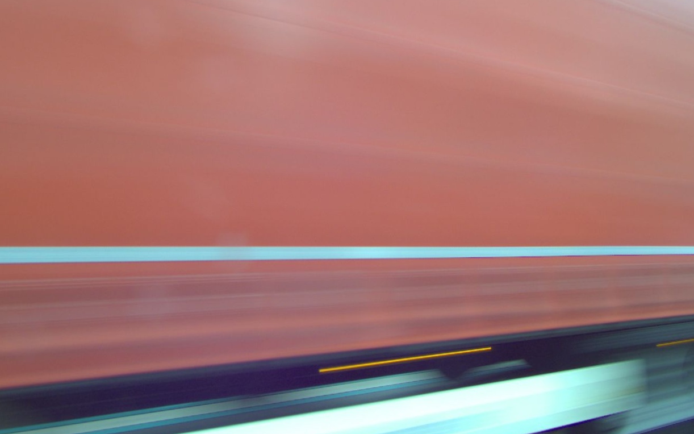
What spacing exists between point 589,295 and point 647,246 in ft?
2.12

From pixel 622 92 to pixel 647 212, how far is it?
2.47ft

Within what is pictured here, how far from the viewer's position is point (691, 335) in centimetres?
414

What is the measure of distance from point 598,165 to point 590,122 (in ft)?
0.81

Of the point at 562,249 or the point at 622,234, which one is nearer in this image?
the point at 562,249

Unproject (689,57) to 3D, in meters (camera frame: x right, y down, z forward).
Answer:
(2.41, -1.08, 4.10)

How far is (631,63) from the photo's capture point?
3754 mm

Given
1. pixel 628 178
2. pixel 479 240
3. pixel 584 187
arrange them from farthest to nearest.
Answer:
pixel 628 178 → pixel 584 187 → pixel 479 240

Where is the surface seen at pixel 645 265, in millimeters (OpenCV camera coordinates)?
(1875, 296, 3637)

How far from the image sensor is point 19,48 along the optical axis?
6.01 feet

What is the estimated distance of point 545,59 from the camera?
328 centimetres

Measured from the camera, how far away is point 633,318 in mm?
3539

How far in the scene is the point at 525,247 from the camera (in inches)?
121

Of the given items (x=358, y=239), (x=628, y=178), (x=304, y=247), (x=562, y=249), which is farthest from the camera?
(x=628, y=178)

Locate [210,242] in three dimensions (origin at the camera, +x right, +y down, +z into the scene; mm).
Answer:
(-518, 94, 2080)

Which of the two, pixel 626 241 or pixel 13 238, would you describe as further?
pixel 626 241

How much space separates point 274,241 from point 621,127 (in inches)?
99.4

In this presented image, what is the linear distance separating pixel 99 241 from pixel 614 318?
117 inches

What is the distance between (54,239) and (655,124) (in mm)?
3654

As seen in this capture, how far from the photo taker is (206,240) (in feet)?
6.85

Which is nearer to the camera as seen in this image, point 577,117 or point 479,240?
point 479,240

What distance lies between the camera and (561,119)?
3.31 m

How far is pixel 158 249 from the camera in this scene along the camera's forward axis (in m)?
1.97
